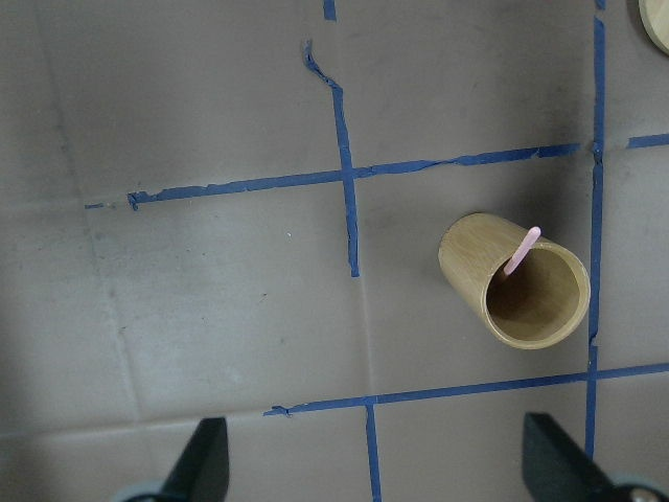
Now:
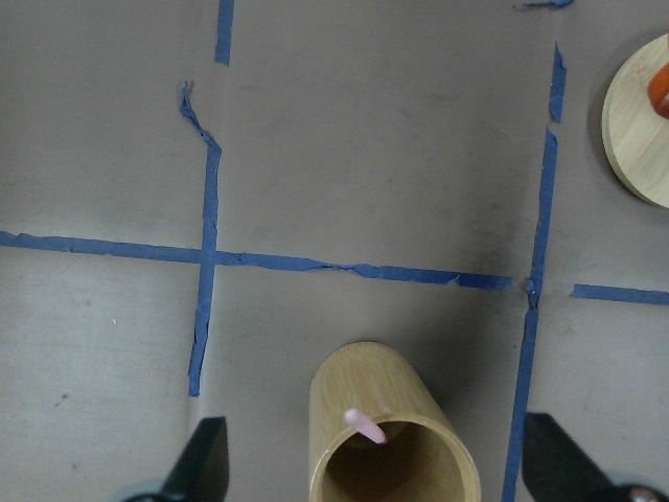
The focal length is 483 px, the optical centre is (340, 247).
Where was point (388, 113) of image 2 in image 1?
[466, 32]
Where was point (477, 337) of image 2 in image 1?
[558, 194]
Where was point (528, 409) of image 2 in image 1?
[602, 239]
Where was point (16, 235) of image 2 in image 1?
[206, 187]
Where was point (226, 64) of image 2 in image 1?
[334, 19]
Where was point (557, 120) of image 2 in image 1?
[602, 8]
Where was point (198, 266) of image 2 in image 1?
[341, 182]
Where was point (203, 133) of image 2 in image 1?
[327, 79]
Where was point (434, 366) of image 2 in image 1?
[528, 222]
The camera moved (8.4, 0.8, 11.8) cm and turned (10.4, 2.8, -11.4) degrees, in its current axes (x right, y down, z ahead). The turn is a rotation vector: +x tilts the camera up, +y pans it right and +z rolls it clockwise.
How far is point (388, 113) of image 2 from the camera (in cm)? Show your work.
Same point in image 1: (466, 32)
Lens distortion: small
Without the rotation = (466, 32) rotated by (-10.4, -2.8, 11.4) degrees = (464, 156)
Disparity in x = 464 - 388 = 76 px
Pixels from centre = 464 - 340 = 124 px
Depth = (focal length * move right - pixels from centre * move ahead) / disparity = (483 * 8.4 - 124 * 11.8) / 76 = (4057.2 - 1463.2) / 76 = 2594 / 76 = 34.1 cm
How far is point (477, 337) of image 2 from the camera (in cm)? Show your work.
Same point in image 1: (558, 194)
Lens distortion: small
Without the rotation = (558, 194) rotated by (-10.4, -2.8, 11.4) degrees = (529, 323)
Disparity in x = 529 - 477 = 52 px
Pixels from centre = 529 - 340 = 189 px
Depth = (focal length * move right - pixels from centre * move ahead) / disparity = (483 * 8.4 - 189 * 11.8) / 52 = (4057.2 - 2230.2) / 52 = 1827 / 52 = 35.1 cm
